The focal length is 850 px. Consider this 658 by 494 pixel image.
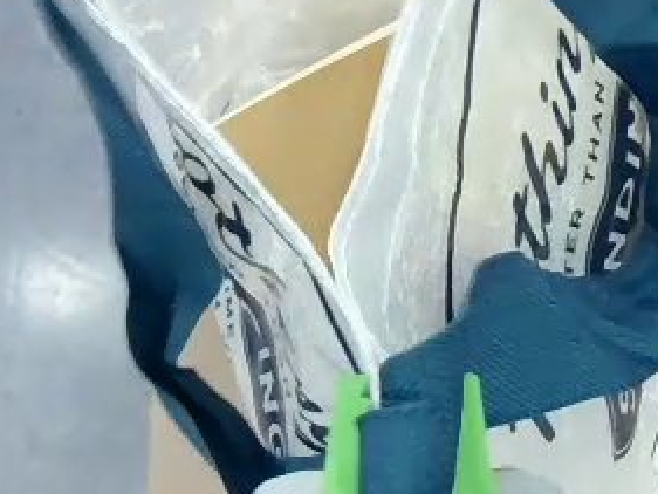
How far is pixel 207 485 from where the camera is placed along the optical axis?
45.2cm

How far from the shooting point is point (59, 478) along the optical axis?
132.6cm

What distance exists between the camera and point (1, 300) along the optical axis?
1357 mm

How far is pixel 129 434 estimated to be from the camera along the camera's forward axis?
1.31 meters

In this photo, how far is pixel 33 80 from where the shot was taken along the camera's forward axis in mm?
1371

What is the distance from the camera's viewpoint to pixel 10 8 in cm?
138.9

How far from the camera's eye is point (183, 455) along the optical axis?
0.45 metres

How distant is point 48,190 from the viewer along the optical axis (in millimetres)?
1354
